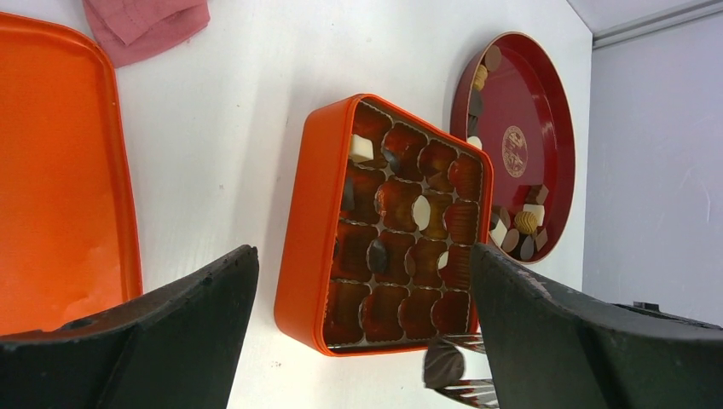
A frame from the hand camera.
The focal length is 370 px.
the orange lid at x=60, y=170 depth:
0.191 metres
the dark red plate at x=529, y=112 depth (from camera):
0.533 metres
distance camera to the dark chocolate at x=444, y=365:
0.210 metres
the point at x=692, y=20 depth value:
0.675 metres
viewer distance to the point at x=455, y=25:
0.425 metres
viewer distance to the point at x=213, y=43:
0.246 metres
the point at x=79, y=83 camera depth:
0.196 metres
